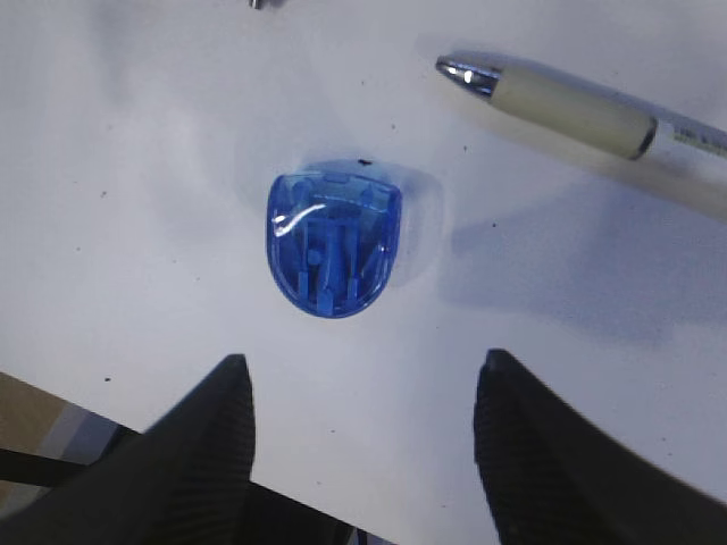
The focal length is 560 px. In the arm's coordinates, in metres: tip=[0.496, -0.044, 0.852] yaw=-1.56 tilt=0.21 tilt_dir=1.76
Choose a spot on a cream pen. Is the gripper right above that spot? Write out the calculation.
Cream pen: pixel (568, 108)
Going straight down, the gripper lands at: (386, 281)
Error right in the picture ≈ 0.043 m
Error up in the picture ≈ 0.047 m
Picture right, in the arm's axes = (cos(yaw), sin(yaw)) = (cos(-1.56), sin(-1.56)) = (0.011, -1.000)
Picture up, in the arm's axes = (-sin(yaw), cos(yaw)) = (1.000, 0.011)
Move = error right × picture right + error up × picture up = 0.043 × (0.011, -1.000) + 0.047 × (1.000, 0.011) = (0.047, -0.042) m
Goal = tip + move = (0.496, -0.044) + (0.047, -0.042) = (0.543, -0.086) m
Distance to move = √(0.047² + (-0.042)²) = 0.063 m
Lined up (within 0.02 m)? 0.063 ≥ 0.02, so no
